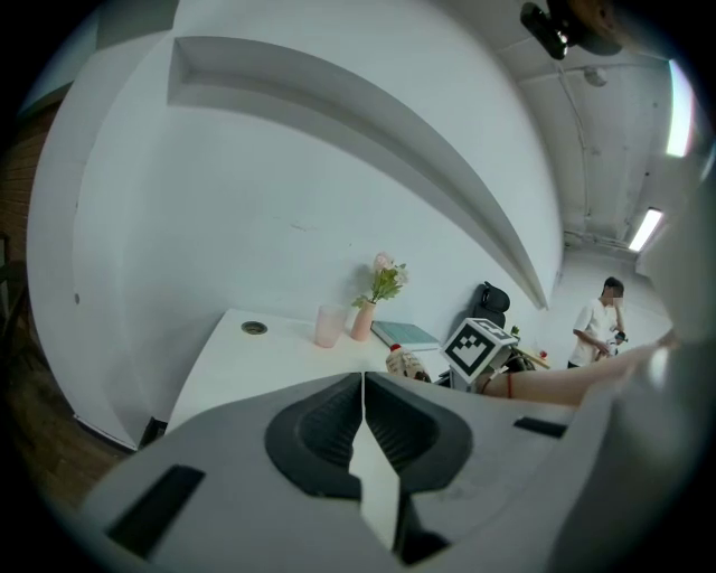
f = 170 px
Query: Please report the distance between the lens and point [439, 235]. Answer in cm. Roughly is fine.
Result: Along the camera's viewing axis, point [439, 235] is 73 centimeters out.
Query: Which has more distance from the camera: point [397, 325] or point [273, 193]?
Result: Between point [397, 325] and point [273, 193], the one that lies farther from the camera is point [397, 325].
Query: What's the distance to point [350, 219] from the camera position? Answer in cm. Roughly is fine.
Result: Measured from the camera, point [350, 219] is 54 centimeters away.
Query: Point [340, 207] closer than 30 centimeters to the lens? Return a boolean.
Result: false
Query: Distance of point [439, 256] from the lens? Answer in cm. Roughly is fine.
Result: The range from the camera to point [439, 256] is 77 centimeters.
